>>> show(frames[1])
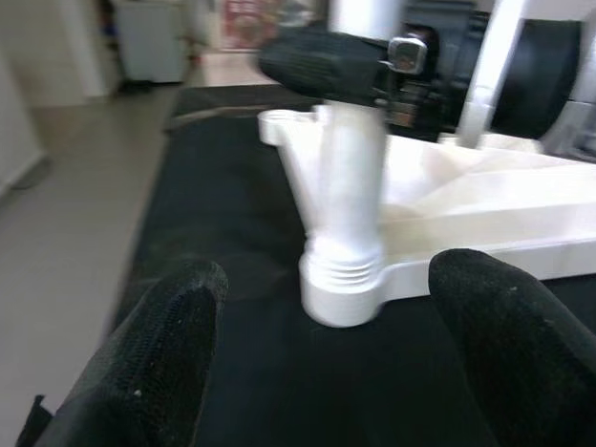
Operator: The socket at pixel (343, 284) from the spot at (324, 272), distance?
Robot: 0.015 metres
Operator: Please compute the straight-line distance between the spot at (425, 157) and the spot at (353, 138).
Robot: 0.281 metres
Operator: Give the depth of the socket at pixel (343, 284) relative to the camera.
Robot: 0.255 metres
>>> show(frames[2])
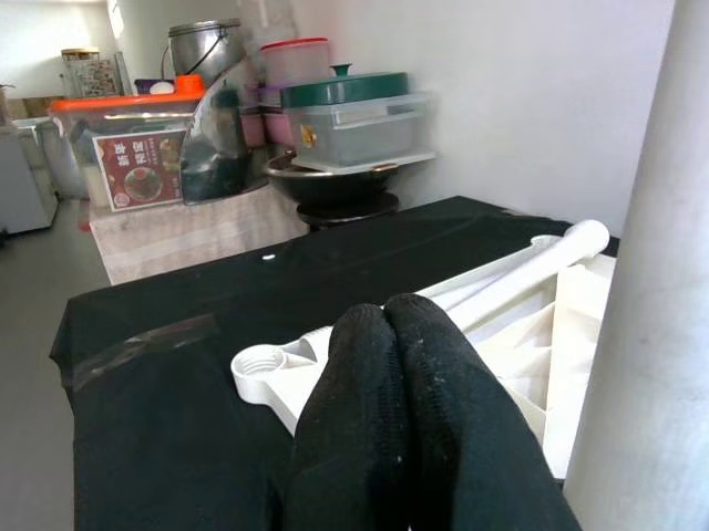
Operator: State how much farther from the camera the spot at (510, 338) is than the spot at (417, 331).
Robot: 0.397 metres
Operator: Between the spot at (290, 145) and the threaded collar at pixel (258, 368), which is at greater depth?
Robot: The spot at (290, 145)
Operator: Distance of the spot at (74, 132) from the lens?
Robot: 0.992 metres
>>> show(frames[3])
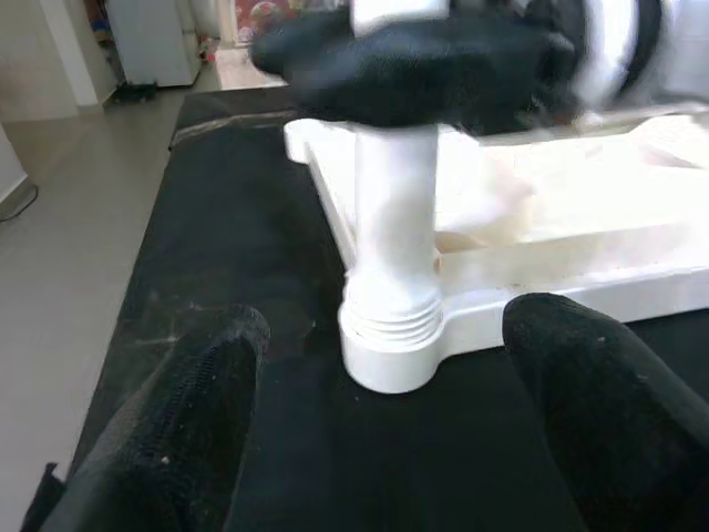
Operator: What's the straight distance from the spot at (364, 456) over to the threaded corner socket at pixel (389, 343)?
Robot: 0.054 metres
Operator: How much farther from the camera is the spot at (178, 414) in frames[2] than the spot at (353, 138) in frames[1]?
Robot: 0.254 metres
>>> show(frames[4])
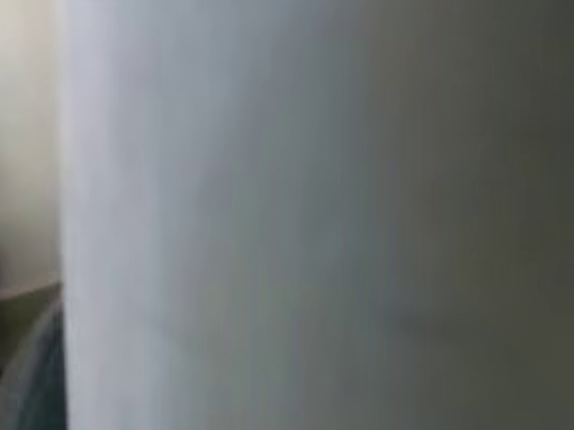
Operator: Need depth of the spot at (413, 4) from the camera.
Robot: 0.042 metres
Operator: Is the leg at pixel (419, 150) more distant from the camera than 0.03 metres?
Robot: Yes
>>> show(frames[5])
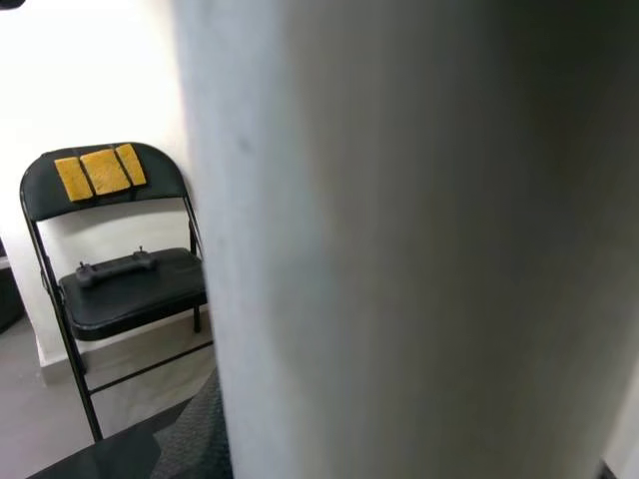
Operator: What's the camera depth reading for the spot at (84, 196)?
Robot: 1.059 metres
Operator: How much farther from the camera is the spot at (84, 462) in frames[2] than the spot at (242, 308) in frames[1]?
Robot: 0.133 metres
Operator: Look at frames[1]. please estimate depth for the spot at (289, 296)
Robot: 0.287 metres
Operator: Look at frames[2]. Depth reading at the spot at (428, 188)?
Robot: 1.046 metres
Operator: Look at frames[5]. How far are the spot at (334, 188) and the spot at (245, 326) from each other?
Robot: 0.023 metres
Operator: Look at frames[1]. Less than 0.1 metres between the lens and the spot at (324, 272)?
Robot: No
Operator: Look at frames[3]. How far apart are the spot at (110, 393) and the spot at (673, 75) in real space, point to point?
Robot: 0.288 metres
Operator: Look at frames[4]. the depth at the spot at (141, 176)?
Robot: 0.049 metres
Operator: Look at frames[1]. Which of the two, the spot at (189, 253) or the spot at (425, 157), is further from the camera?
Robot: The spot at (425, 157)
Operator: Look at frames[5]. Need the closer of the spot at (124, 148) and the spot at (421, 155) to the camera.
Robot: The spot at (421, 155)
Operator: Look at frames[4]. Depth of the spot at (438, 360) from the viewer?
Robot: 0.050 metres
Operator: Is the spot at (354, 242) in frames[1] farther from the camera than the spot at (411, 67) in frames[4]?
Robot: Yes
